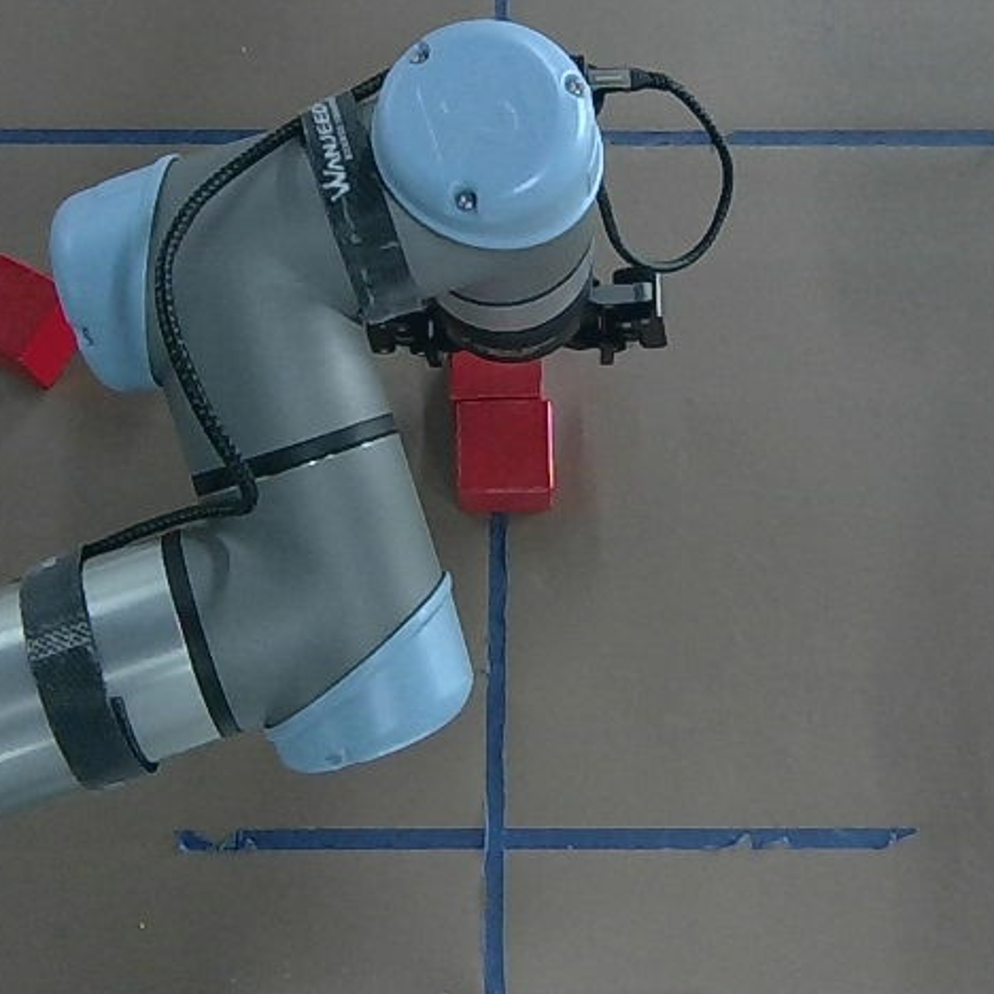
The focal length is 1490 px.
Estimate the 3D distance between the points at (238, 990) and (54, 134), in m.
0.49
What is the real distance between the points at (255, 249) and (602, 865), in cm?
41.0
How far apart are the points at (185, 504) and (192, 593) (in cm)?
33.1
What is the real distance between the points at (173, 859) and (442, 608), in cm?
32.6
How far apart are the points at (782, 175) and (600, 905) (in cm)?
42.4
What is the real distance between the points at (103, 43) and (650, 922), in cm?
60.3
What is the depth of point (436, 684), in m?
0.51
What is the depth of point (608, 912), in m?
0.74
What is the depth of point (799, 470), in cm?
82.5
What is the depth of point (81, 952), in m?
0.73
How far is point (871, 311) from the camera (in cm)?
86.0
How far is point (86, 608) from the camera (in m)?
0.49
